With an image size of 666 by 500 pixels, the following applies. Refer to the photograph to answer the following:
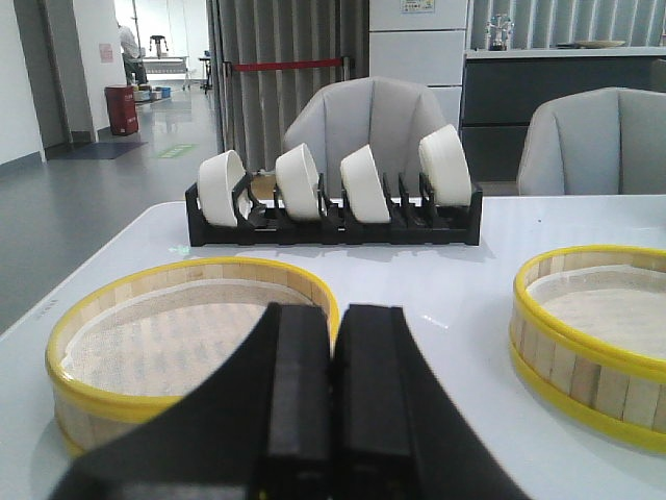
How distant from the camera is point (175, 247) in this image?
72.2 centimetres

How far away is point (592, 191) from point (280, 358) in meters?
1.126

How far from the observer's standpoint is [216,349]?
17.49 inches

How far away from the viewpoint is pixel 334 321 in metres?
0.415

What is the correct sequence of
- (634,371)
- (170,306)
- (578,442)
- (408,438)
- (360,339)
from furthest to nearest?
(170,306), (578,442), (634,371), (360,339), (408,438)

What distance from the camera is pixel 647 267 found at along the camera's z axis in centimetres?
51.2

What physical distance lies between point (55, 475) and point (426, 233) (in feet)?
1.651

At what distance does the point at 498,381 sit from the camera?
1.405 feet

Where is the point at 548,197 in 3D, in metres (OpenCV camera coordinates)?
(0.382, -0.052, 0.912)

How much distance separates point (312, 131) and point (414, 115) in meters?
0.308

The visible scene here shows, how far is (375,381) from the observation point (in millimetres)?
87

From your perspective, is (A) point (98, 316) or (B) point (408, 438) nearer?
(B) point (408, 438)

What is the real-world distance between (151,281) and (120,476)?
463 millimetres

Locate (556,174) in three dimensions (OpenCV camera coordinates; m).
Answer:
(0.450, -0.106, 1.039)

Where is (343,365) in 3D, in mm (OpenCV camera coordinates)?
(2, 25, 92)

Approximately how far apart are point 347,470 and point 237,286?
45.9cm

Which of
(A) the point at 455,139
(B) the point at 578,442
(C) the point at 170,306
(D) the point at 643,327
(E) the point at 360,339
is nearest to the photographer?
(E) the point at 360,339

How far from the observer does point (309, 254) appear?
690 mm

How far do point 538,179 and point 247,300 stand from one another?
703mm

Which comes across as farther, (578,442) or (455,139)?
(455,139)

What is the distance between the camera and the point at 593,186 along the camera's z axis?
1.071 meters

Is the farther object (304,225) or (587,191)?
(587,191)

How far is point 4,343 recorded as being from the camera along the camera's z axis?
1.642 ft
